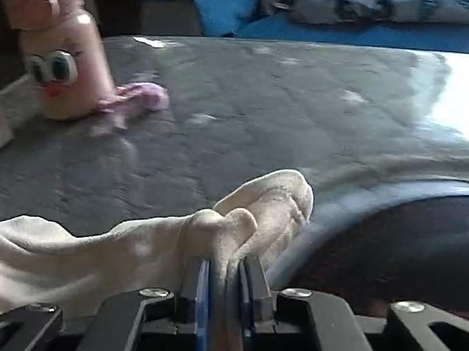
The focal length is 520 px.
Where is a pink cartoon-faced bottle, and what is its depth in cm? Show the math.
Pixel: (60, 41)
Opposite edges: (23, 57), (96, 29)
Size in pixels = √((96 − 23)² + (57 − 29)²) = 78 px
Physical size ≈ 7.9 cm
Depth = focal length × physical size ÷ size in pixels = 520 × 7.9 ÷ 78 = 52.7 cm
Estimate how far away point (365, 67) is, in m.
0.508
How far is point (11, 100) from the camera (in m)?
0.605
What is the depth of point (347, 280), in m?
0.285
